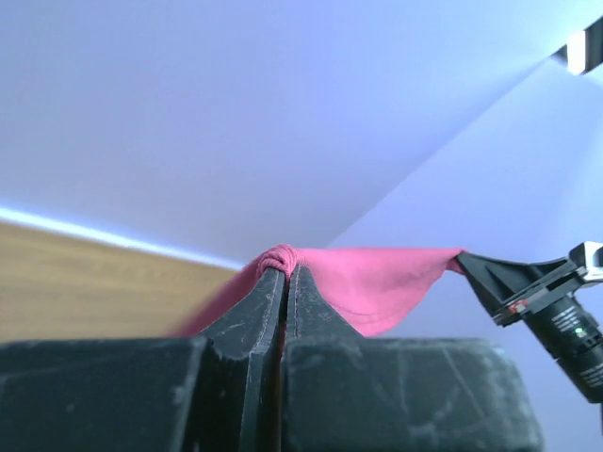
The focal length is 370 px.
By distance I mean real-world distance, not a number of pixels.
[INFO] Distance (point x=168, y=246, point x=262, y=201): 24.3cm
[INFO] camera range to point x=84, y=333: 61.1cm
[INFO] lens-to-point x=327, y=209 distance: 99.2cm
[INFO] sensor-to-point x=262, y=201 distance: 86.6cm
[INFO] point x=249, y=88 vs point x=199, y=296 nearer: point x=249, y=88
[INFO] point x=84, y=333–point x=327, y=209 distance: 61.9cm
[INFO] point x=168, y=246 camera distance: 85.7cm
